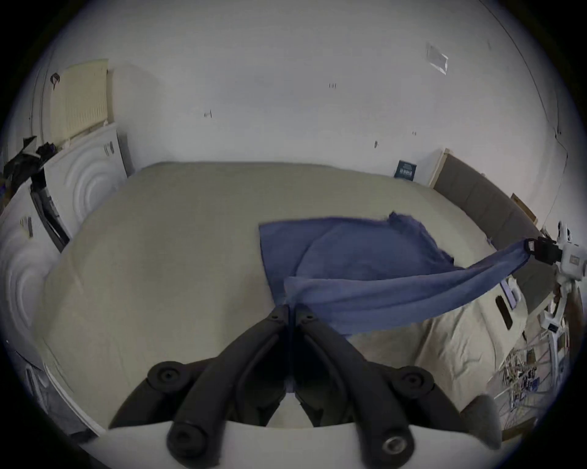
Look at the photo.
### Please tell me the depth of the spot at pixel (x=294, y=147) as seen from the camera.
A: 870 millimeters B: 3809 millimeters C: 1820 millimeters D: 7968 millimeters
A

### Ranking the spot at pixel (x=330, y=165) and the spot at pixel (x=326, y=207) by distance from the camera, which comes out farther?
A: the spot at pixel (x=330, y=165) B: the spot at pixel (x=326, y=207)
A

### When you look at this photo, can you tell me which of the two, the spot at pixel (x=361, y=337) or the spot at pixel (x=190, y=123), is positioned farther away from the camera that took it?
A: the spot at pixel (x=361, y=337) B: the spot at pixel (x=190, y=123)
B

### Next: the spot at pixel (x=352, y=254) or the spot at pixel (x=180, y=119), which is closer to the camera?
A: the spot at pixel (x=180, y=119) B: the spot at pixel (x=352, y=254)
B

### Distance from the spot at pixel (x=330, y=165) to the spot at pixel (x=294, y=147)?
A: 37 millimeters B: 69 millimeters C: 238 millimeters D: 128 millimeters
C

